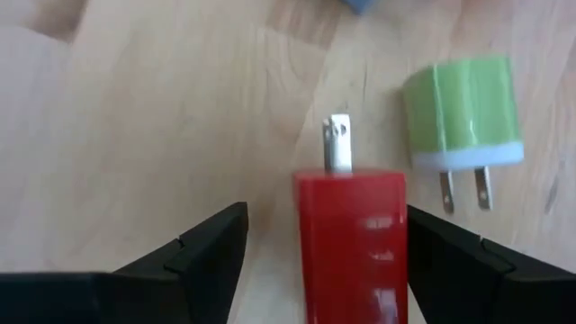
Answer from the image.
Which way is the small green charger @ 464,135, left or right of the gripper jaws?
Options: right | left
right
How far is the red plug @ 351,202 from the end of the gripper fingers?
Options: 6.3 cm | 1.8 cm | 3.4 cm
3.4 cm
